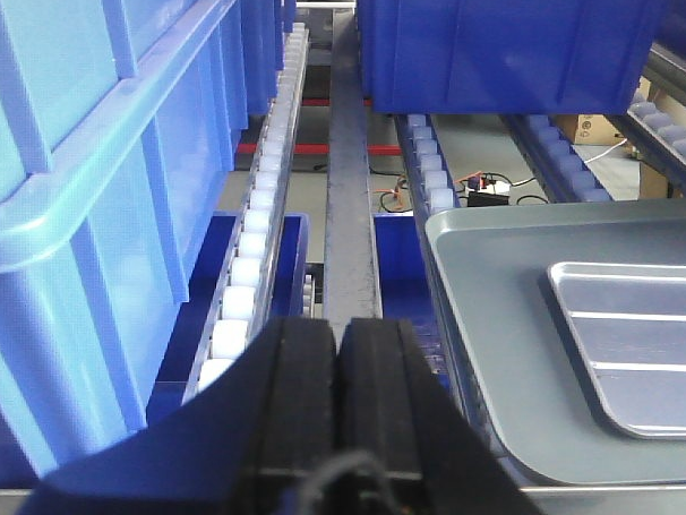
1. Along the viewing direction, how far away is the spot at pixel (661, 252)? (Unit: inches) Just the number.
17
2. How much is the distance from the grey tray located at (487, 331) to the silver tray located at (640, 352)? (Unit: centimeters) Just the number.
9
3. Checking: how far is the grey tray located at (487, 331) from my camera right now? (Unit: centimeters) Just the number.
36
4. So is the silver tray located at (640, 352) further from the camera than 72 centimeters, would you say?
No.
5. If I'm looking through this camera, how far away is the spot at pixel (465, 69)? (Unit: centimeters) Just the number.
60
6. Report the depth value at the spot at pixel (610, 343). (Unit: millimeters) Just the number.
353
